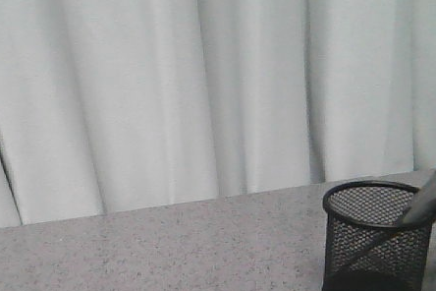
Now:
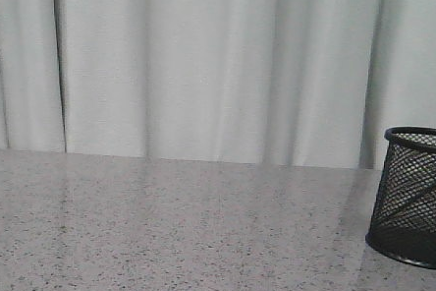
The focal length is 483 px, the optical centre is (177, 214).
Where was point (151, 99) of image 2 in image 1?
[97, 154]
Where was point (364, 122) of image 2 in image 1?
[310, 136]
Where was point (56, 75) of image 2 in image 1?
out of view
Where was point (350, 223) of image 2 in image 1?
[306, 273]
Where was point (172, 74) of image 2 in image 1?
[113, 126]
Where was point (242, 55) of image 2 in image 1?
[178, 102]
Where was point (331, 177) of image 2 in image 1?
[285, 203]
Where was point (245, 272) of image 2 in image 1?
out of view
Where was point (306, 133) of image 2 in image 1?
[255, 160]
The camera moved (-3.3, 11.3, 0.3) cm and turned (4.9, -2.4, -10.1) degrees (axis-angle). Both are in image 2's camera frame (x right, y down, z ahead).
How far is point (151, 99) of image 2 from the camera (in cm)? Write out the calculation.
Same point in image 1: (97, 154)
Lens distortion: small
Corrected for the turn = (97, 154) rotated by (-4.9, 2.4, 10.1) degrees = (126, 184)
Shift in y = 184 - 99 = 85 px
Pixels from centre = 184 - 214 = -30 px
Depth = (focal length * move down - pixels from centre * move ahead) / shift = (483 * 11.3 - (-30) * 0.3) / 85 = (5457.9 - (-9)) / 85 = 5466.9 / 85 = 64.3 cm
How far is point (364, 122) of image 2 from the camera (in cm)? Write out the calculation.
Same point in image 1: (310, 136)
Lens distortion: small
Corrected for the turn = (310, 136) rotated by (-4.9, 2.4, 10.1) degrees = (339, 203)
Shift in y = 203 - 122 = 81 px
Pixels from centre = 203 - 214 = -11 px
Depth = (focal length * move down - pixels from centre * move ahead) / shift = (483 * 11.3 - (-11) * 0.3) / 81 = (5457.9 - (-3.3)) / 81 = 5461.2 / 81 = 67.4 cm
